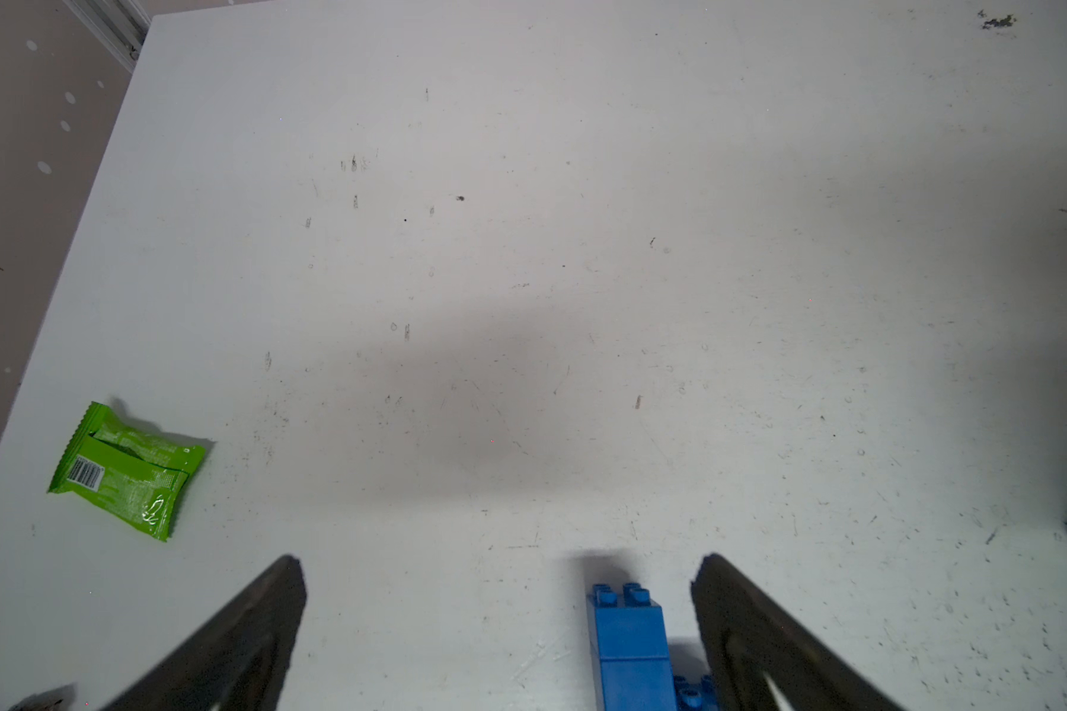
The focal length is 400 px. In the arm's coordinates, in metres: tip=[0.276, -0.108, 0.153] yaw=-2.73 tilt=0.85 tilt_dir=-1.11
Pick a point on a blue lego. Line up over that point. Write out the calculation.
Blue lego: pixel (635, 679)
Going straight down, the gripper lands at: (509, 542)
Gap right in the image: about 0.056 m
Gap up in the image: about -0.051 m
Image right, in the arm's axes = (cos(yaw), sin(yaw)) = (cos(-2.73), sin(-2.73)) = (-0.916, -0.400)
Image up, in the arm's axes = (-sin(yaw), cos(yaw)) = (0.400, -0.916)
Move = gap right * image right + gap up * image up = 0.056 * (-0.916, -0.400) + (-0.051) * (0.400, -0.916) = (-0.072, 0.024) m
Goal = tip + move = (0.276, -0.108) + (-0.072, 0.024) = (0.204, -0.084) m
Distance to move = sqrt((-0.072)^2 + 0.024^2) = 0.076 m
Lined up already (within 0.02 m)? 0.076 >= 0.02, so no
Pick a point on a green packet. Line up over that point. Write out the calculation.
Green packet: pixel (128, 470)
Going straight down, the gripper lands at: (509, 542)
Gap right in the image: about -0.231 m
Gap up in the image: about 0.038 m
Image right, in the arm's axes = (cos(yaw), sin(yaw)) = (cos(-2.73), sin(-2.73)) = (-0.916, -0.400)
Image up, in the arm's axes = (-sin(yaw), cos(yaw)) = (0.400, -0.916)
Move = gap right * image right + gap up * image up = -0.231 * (-0.916, -0.400) + 0.038 * (0.400, -0.916) = (0.227, 0.058) m
Goal = tip + move = (0.276, -0.108) + (0.227, 0.058) = (0.503, -0.050) m
Distance to move = sqrt(0.227^2 + 0.058^2) = 0.234 m
Lined up already (within 0.02 m)? 0.234 >= 0.02, so no
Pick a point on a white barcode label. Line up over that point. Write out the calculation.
White barcode label: pixel (85, 472)
Going straight down, the gripper lands at: (509, 542)
Gap right in the image: about -0.259 m
Gap up in the image: about 0.037 m
Image right, in the arm's axes = (cos(yaw), sin(yaw)) = (cos(-2.73), sin(-2.73)) = (-0.916, -0.400)
Image up, in the arm's axes = (-sin(yaw), cos(yaw)) = (0.400, -0.916)
Move = gap right * image right + gap up * image up = -0.259 * (-0.916, -0.400) + 0.037 * (0.400, -0.916) = (0.252, 0.070) m
Goal = tip + move = (0.276, -0.108) + (0.252, 0.070) = (0.528, -0.038) m
Distance to move = sqrt(0.252^2 + 0.070^2) = 0.262 m
Lined up already (within 0.02 m)? 0.262 >= 0.02, so no
